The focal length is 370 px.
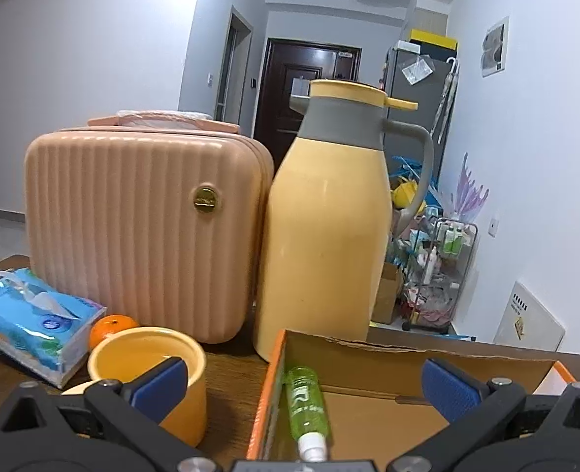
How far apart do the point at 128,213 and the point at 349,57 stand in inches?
176.98

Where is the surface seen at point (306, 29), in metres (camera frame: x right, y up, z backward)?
(0.179, 2.596, -4.109)

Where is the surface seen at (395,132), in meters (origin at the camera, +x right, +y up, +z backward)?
(0.111, 0.112, -0.372)

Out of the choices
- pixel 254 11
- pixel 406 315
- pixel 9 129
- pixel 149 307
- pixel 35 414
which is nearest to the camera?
pixel 35 414

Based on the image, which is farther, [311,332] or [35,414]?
[311,332]

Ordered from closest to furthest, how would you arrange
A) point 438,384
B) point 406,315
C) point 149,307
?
point 438,384
point 149,307
point 406,315

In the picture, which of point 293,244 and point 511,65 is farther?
point 511,65

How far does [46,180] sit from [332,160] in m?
0.326

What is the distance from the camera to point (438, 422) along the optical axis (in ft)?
1.072

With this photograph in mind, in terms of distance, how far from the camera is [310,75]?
4300 mm

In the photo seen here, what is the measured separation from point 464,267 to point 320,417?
1.872 m

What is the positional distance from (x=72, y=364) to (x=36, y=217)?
189mm

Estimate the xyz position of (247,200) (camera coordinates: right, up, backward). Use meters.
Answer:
(-0.041, 0.035, -0.357)

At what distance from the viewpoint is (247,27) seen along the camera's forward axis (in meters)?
3.514

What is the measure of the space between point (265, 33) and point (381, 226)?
4640 millimetres

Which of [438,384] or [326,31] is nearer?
[438,384]

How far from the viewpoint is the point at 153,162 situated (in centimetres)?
34.6

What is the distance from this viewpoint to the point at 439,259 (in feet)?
6.313

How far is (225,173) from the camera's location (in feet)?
1.129

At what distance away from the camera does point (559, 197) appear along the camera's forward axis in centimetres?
108.6

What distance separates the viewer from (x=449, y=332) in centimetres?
196.0

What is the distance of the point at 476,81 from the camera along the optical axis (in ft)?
6.832

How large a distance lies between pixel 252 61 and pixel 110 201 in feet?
13.736
